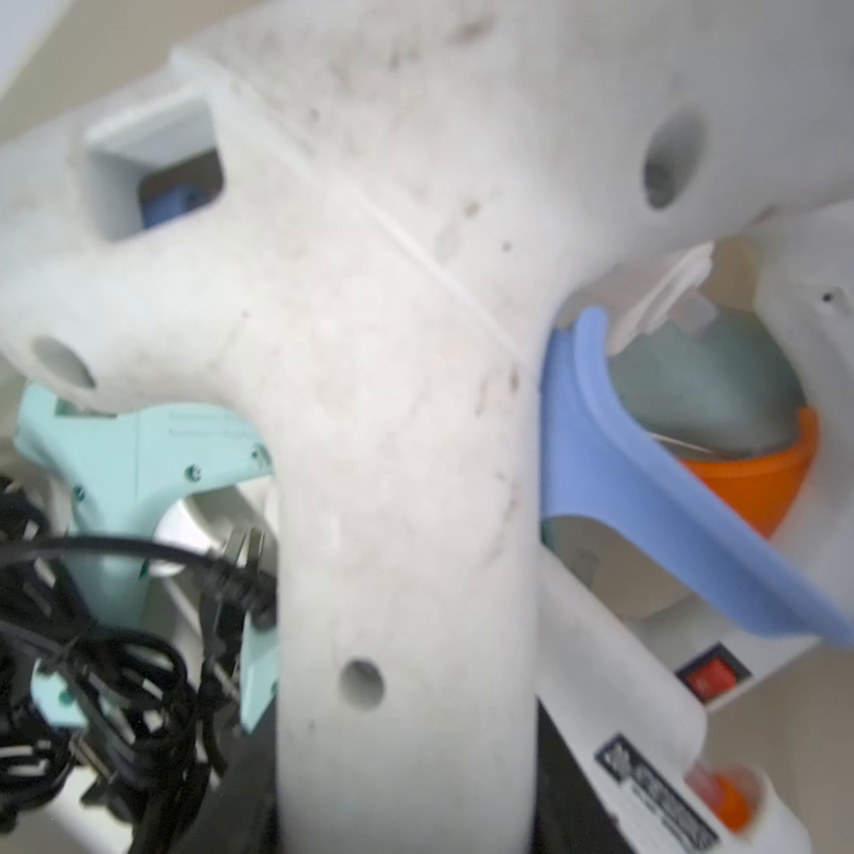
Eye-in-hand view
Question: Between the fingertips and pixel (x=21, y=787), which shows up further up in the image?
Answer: the fingertips

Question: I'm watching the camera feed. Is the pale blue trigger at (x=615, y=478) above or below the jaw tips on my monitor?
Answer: above

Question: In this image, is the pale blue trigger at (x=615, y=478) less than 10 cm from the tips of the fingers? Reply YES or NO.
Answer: YES

